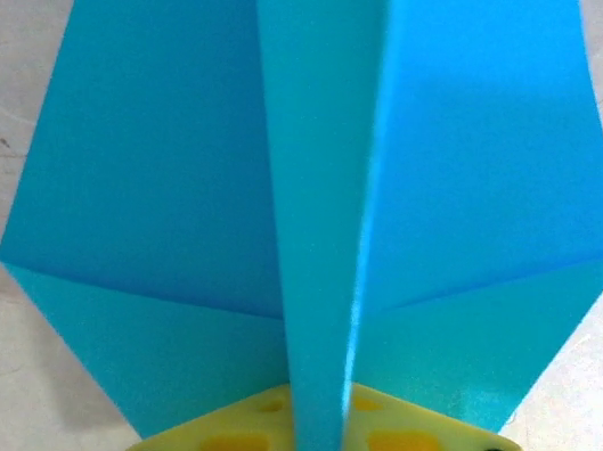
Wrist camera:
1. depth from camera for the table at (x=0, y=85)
approx. 71 millimeters
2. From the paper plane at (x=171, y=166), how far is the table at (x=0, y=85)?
approx. 29 millimeters
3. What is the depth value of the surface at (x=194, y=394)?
approx. 85 millimeters
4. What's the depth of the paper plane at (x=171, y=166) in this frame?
approx. 74 millimeters
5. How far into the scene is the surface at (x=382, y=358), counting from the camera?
approx. 84 millimeters
